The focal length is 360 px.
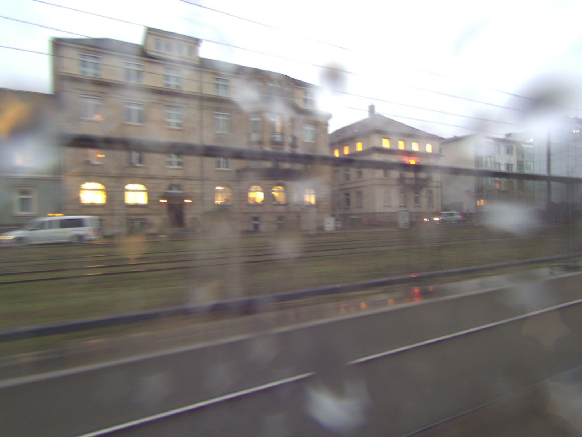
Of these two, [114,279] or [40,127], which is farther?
[40,127]

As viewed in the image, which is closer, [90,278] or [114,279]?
[114,279]

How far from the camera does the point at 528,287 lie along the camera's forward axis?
10.7 ft

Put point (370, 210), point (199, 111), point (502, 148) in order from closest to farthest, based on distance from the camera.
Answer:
1. point (199, 111)
2. point (370, 210)
3. point (502, 148)

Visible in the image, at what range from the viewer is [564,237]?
163 inches

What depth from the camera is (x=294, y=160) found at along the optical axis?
41.5m

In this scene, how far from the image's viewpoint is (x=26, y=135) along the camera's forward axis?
30.1 m

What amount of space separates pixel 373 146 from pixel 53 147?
117 ft

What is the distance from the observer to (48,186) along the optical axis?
30.8 metres

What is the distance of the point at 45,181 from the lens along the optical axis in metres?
30.7

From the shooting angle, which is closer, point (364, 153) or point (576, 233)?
point (576, 233)

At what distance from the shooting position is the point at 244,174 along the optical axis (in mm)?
2116

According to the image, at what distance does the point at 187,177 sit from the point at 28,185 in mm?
13103

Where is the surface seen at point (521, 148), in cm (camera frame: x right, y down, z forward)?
(4062, -1183, 6279)

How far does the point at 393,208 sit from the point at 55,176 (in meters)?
39.3

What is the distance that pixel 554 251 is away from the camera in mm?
3933

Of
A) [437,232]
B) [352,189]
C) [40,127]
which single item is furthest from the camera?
[352,189]

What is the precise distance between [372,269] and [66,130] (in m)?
34.0

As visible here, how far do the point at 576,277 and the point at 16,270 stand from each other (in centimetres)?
926

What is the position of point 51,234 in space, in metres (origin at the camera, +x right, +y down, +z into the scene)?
(-14.11, 0.89, 21.27)

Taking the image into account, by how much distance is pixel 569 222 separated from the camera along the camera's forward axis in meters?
4.12

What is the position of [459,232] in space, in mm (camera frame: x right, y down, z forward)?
(1482, 120, 3122)

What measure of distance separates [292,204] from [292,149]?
6.38 metres
